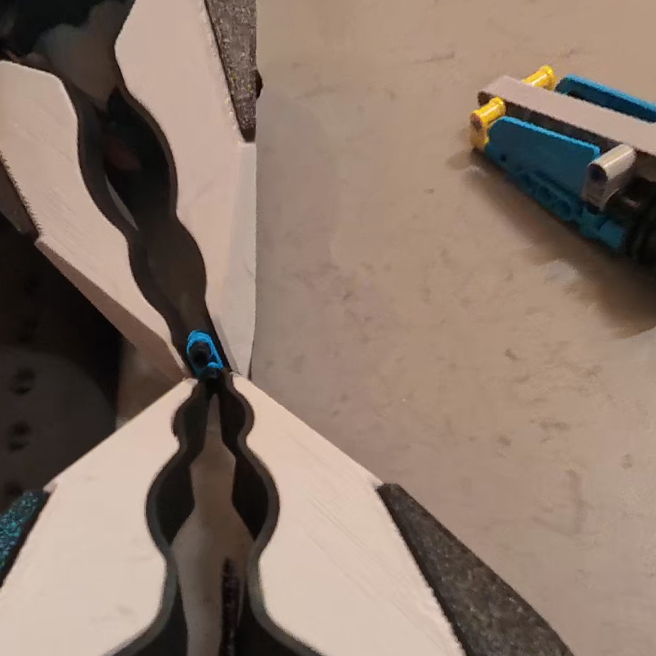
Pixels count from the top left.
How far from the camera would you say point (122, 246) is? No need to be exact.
Around 14 centimetres.
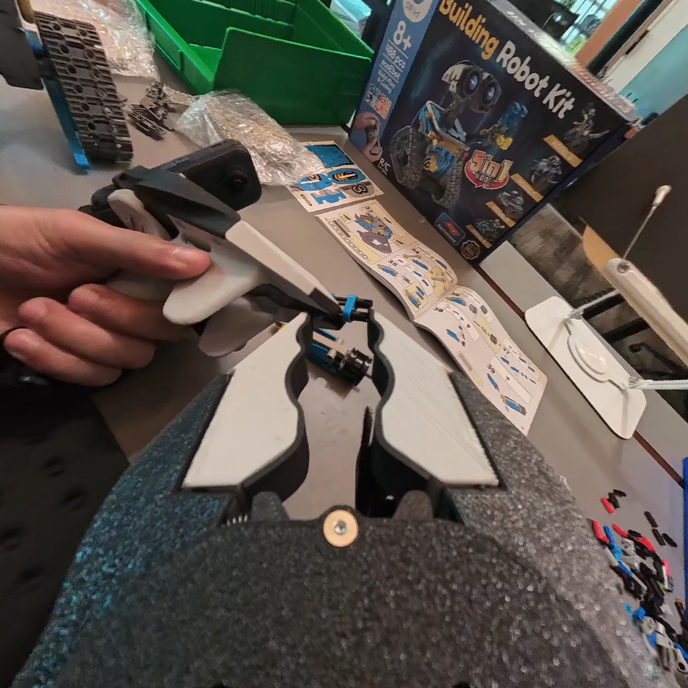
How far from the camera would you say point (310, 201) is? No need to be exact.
Around 38 centimetres.
